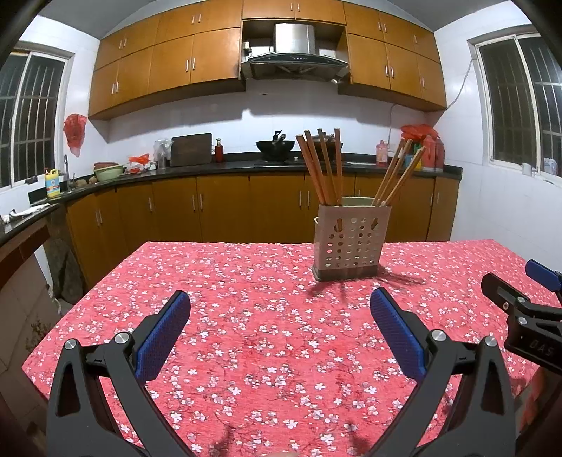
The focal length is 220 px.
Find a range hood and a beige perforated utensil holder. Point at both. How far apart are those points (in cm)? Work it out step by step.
Range hood: at (295, 59), depth ~ 127.6 cm
Beige perforated utensil holder: at (350, 233), depth ~ 36.0 cm
Offset in the image plane ~ 128.6 cm
Depth offset = 127.6 - 36.0 = 91.6 cm
Total distance = sqrt(offset in the image plane**2 + depth offset**2) = sqrt(128.6**2 + 91.6**2) = 157.9 cm
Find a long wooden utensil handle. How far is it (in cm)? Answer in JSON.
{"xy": [416, 159], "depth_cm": 28.6}
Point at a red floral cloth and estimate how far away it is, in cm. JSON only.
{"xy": [280, 359], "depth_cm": 22.3}
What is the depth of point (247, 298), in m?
0.34
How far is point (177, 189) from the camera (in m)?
1.42
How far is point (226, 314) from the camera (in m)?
0.30
